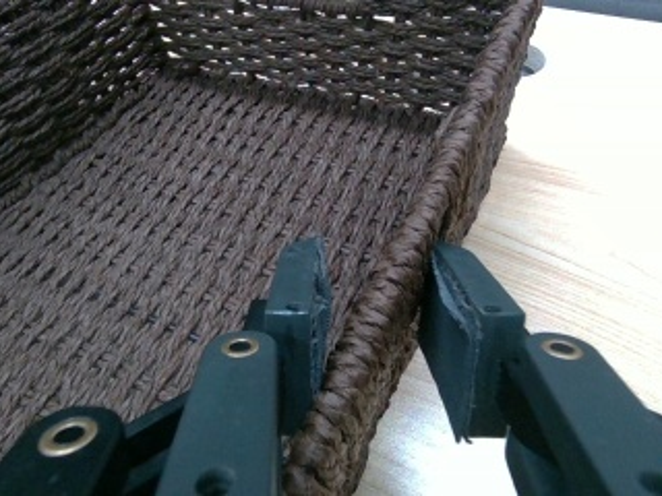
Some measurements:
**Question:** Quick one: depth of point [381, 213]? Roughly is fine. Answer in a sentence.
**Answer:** The z-distance from the camera to point [381, 213] is 224 mm.

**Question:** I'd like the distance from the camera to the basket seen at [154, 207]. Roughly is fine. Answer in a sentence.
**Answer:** The distance between the lens and the basket seen at [154, 207] is 246 mm.

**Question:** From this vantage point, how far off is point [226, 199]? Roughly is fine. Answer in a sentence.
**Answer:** The camera sees point [226, 199] at a depth of 243 mm.

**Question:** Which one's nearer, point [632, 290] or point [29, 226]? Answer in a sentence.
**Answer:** When point [632, 290] and point [29, 226] are compared by distance to the camera, the closer is point [632, 290].

